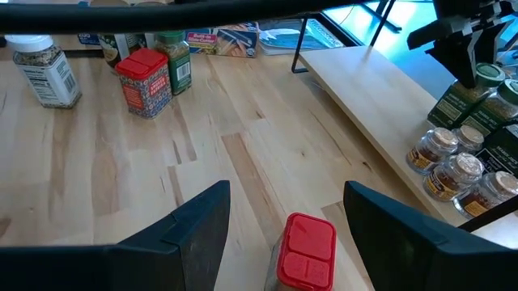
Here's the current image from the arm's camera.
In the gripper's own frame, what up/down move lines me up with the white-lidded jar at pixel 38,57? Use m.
up by 0.046
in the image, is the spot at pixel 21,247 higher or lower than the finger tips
lower
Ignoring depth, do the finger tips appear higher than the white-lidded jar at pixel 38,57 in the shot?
no
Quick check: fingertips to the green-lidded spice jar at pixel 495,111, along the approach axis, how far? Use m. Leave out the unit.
0.242
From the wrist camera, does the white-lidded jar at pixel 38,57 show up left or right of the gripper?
left
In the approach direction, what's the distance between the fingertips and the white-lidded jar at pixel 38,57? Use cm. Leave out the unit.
25.4
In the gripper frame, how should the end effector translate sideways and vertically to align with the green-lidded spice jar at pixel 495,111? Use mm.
right by 295 / down by 21
